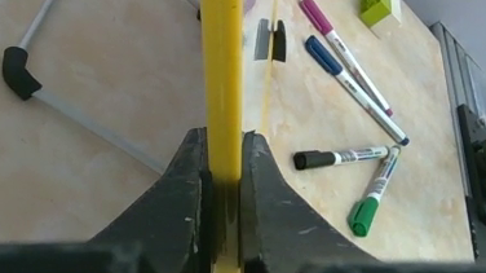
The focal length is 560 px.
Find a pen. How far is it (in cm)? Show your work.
Pixel: (317, 49)
Edges: (307, 39), (405, 145)
Apparent size = sqrt((405 - 307)^2 + (145 - 39)^2) = 144 px
True size: about 14.1 cm
Depth = focal length * true size / apparent size = 560 * 14.1 / 144 = 54.8 cm
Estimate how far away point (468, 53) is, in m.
0.928
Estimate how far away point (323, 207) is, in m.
0.387
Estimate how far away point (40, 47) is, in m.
0.281
